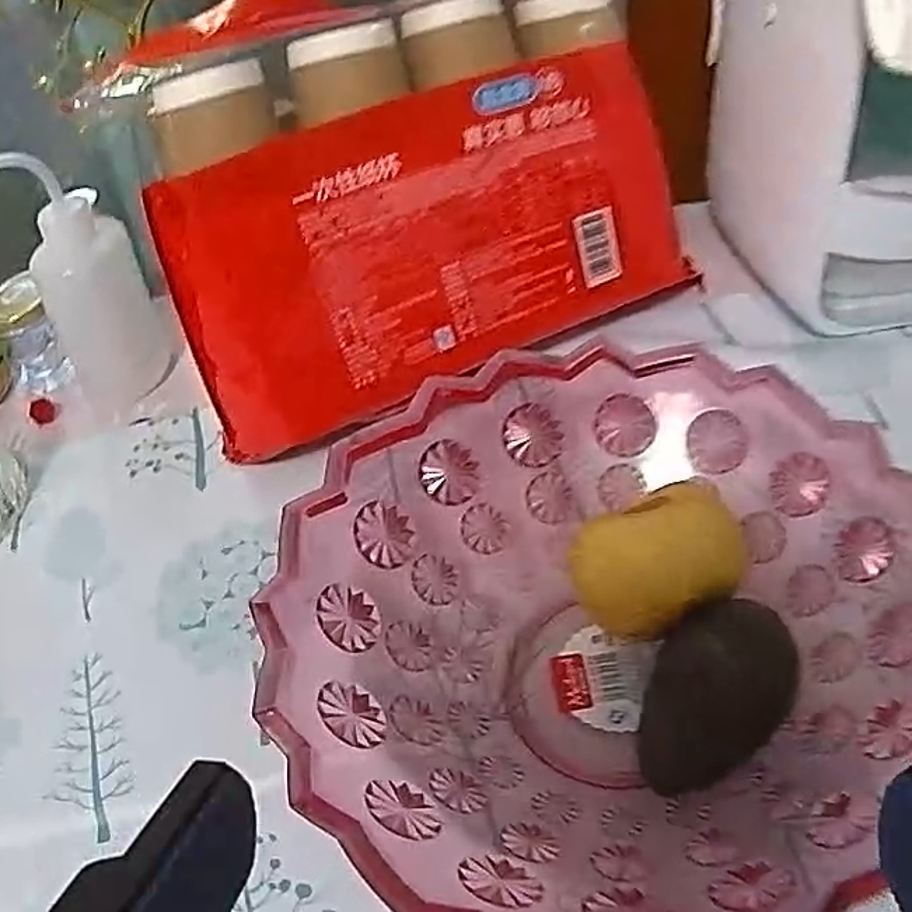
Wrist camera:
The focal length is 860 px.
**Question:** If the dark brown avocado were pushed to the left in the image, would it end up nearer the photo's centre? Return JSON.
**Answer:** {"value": "yes"}

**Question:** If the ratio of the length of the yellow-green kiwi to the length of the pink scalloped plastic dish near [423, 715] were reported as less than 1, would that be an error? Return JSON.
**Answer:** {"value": "no"}

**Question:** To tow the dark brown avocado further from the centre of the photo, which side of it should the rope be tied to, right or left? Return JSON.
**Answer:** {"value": "right"}

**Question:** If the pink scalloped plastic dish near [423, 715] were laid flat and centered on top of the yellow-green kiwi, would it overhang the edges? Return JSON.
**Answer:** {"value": "yes"}

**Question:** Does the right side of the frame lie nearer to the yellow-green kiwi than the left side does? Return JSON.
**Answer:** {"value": "yes"}

